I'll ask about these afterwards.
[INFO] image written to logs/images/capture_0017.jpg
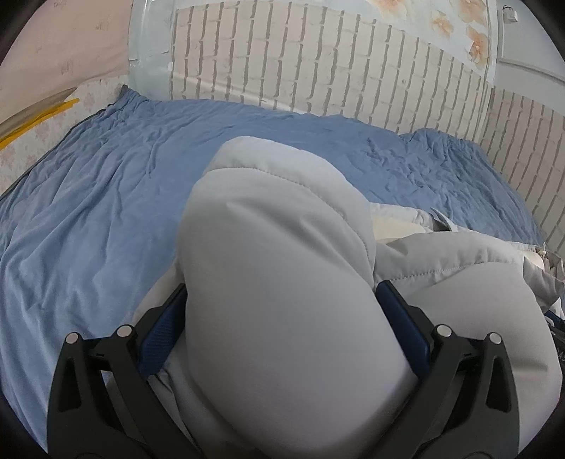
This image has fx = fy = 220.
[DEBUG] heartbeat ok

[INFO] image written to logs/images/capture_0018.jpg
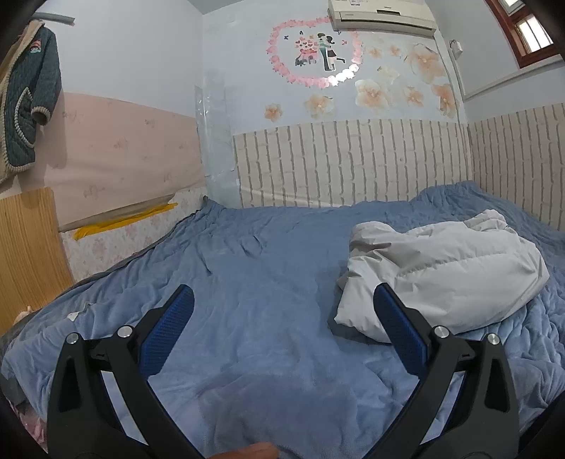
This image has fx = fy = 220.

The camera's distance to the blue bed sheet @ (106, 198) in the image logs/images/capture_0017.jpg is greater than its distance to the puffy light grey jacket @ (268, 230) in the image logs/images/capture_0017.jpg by 22.9 centimeters.
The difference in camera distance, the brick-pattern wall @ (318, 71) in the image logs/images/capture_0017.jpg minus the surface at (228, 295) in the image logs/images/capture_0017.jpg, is 85.8 centimeters.
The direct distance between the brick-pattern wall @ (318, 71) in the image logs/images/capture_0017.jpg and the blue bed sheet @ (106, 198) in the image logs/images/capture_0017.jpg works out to 112.6 centimeters.
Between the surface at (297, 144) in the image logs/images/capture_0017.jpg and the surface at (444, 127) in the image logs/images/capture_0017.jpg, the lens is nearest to the surface at (297, 144) in the image logs/images/capture_0017.jpg.
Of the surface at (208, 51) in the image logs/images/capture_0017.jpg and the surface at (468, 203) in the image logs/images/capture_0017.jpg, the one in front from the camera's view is the surface at (468, 203) in the image logs/images/capture_0017.jpg.
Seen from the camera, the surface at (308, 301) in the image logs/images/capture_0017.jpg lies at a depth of 7.5 centimeters.
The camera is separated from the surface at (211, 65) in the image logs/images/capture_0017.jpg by 93.2 centimeters.
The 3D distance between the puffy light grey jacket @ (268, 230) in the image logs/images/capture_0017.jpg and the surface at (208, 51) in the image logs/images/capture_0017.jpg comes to 132.5 centimeters.
